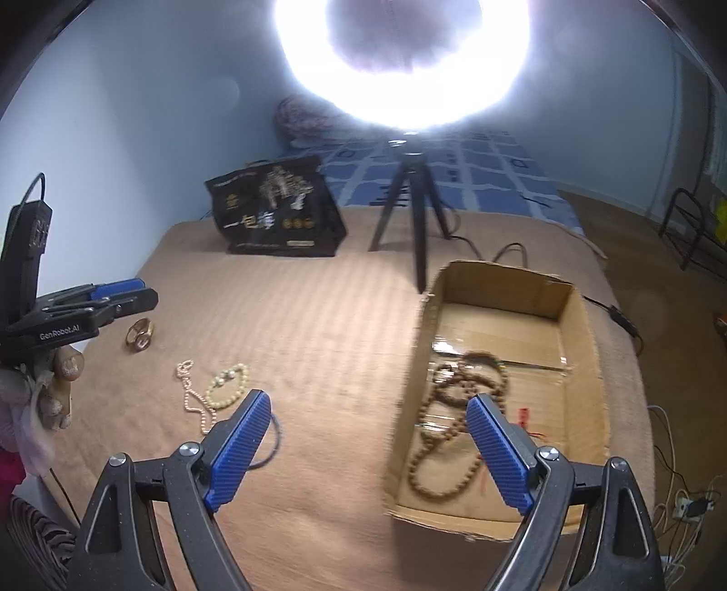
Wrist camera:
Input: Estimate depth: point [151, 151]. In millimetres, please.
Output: Depth: 470 millimetres.
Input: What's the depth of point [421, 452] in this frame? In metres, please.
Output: Approximately 0.223 metres.
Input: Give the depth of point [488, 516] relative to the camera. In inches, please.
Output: Roughly 6.8 inches.
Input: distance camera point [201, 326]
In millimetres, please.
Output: About 373 millimetres.
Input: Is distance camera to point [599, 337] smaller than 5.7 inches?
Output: no
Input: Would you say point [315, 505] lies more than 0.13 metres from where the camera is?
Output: yes
